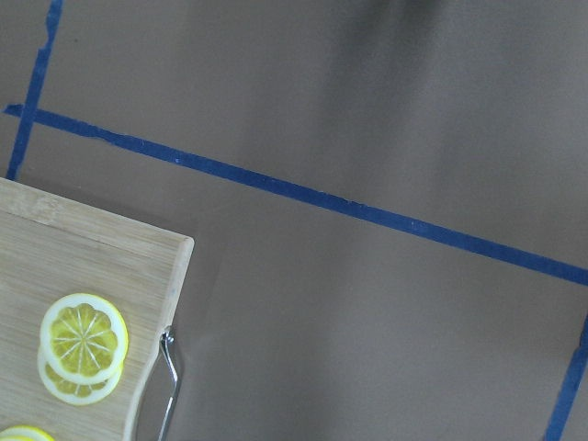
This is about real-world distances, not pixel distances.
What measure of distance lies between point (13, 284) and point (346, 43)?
10.74 inches

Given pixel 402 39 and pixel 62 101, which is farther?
pixel 62 101

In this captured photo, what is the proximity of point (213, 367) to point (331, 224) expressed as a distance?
0.13m

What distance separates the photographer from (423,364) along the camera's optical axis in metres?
0.28

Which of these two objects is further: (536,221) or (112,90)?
(112,90)

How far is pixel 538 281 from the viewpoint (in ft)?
0.89

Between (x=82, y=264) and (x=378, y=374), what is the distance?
209mm

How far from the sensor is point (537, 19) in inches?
10.38

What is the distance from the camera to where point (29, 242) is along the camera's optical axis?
283 millimetres

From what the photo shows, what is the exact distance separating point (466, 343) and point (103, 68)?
0.30 metres

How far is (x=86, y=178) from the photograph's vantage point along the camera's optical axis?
0.967 ft

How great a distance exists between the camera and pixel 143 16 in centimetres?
28.7

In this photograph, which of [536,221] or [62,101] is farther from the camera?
[62,101]

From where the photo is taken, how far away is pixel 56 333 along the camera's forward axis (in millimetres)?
275

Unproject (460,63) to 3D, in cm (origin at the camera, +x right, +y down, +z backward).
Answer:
(10.5, -9.8, -26.9)

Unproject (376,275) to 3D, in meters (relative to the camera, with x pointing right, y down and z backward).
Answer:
(0.053, 0.037, -0.279)

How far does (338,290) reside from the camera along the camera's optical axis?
0.28 meters

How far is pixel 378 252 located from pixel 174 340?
152 mm

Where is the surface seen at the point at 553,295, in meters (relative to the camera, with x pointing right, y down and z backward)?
(0.164, 0.048, -0.269)

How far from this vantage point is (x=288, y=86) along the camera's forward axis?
28.0 centimetres

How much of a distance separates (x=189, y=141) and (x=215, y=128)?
0.065 feet
